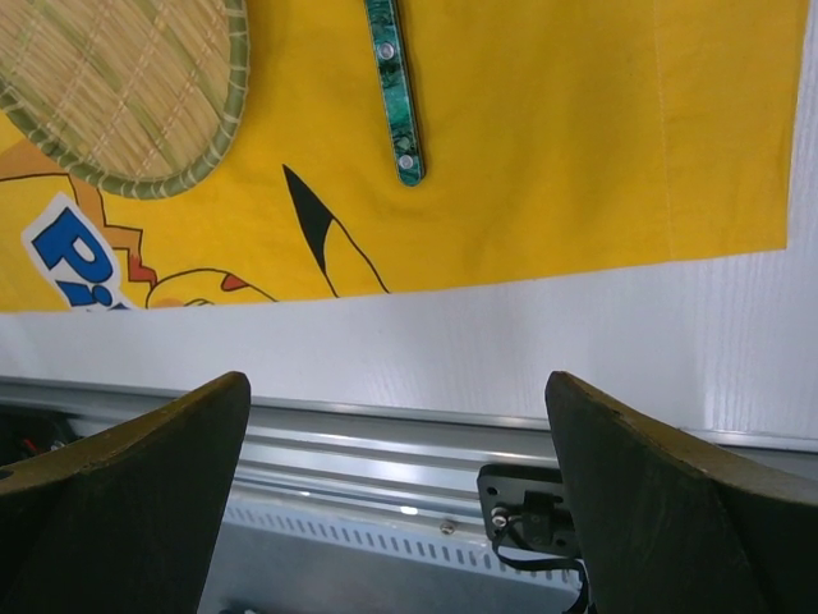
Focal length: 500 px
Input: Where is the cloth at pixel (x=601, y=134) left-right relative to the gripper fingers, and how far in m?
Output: 0.081 m right
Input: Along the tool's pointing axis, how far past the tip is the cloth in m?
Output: 0.101 m
